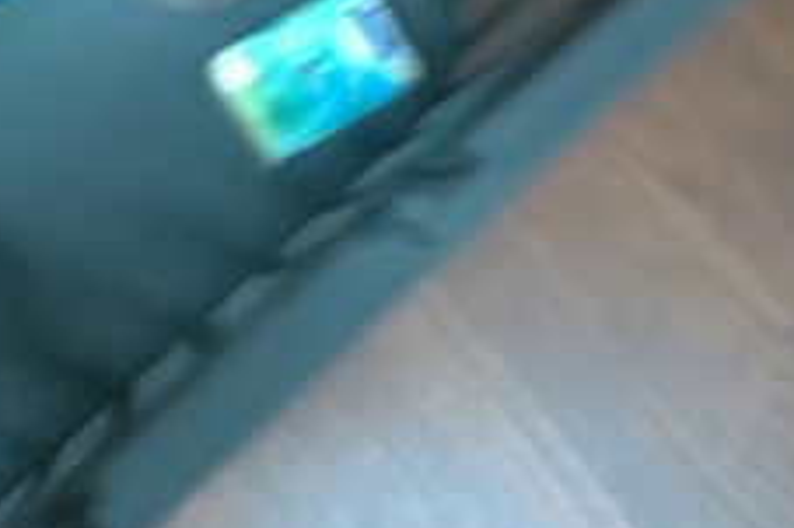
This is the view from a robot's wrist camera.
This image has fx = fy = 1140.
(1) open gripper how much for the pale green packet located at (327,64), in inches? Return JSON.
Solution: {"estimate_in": 2.1}
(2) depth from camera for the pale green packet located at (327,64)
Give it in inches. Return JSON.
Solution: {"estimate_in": 18.3}
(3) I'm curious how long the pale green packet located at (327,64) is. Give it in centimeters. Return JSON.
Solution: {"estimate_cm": 7.7}
